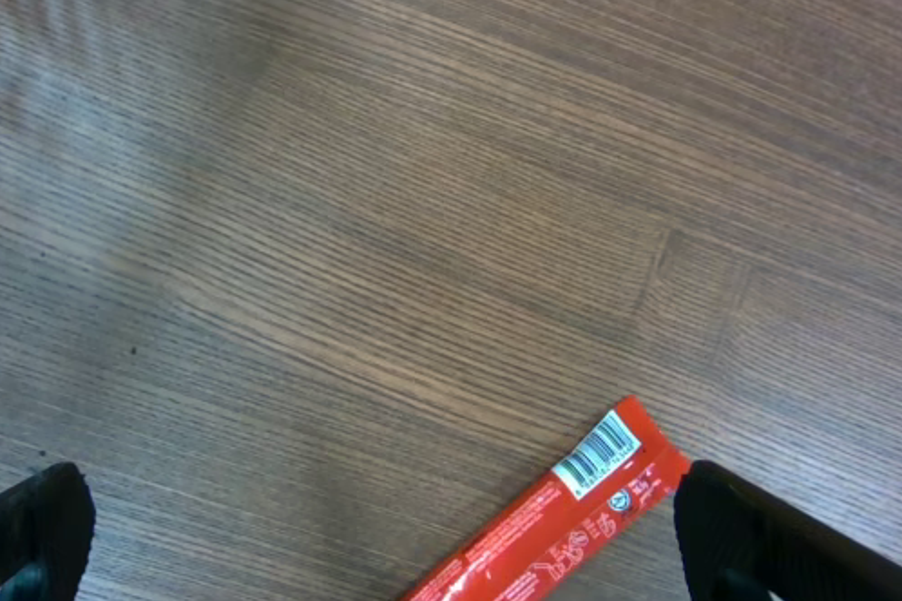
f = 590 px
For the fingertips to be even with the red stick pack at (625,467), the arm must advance 9 cm.
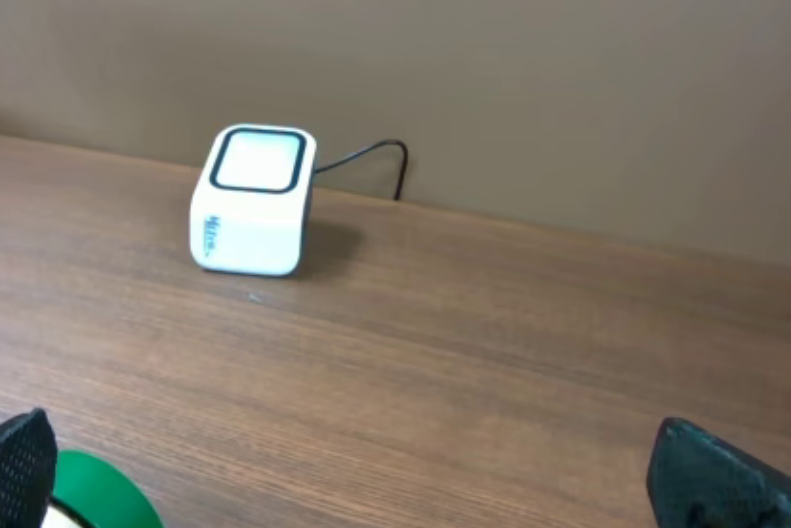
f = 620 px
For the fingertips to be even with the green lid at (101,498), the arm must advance 9 cm.
